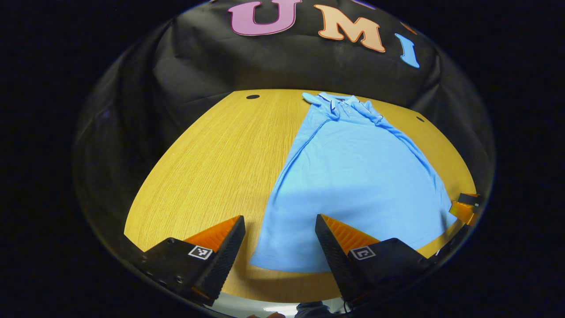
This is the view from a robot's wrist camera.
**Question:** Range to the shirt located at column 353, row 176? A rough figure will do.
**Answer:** It's roughly 0.21 metres from the lens.

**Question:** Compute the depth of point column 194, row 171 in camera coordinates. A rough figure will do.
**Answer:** It's 0.22 metres away.

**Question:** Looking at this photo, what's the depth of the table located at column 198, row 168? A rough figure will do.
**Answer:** Looks like 0.23 metres.

